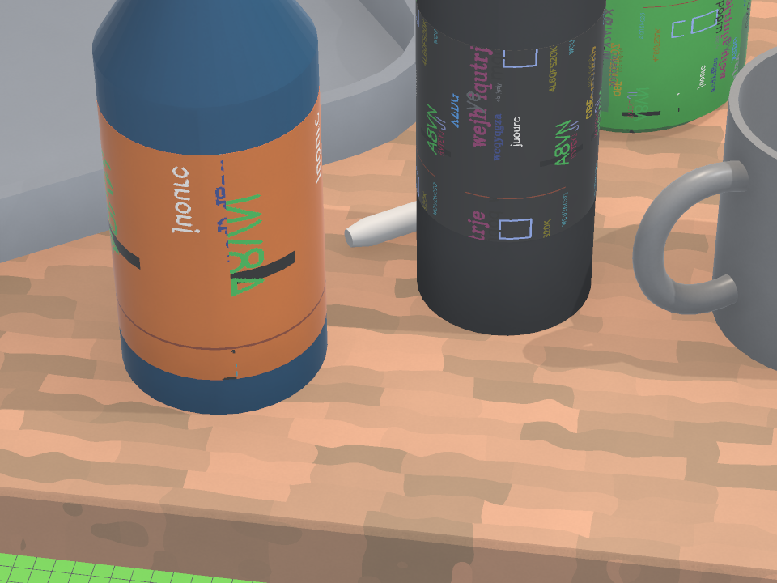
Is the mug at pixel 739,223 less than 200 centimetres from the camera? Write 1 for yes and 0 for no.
1
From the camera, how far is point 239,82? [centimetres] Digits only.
76.2
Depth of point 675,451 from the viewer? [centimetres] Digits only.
82.3
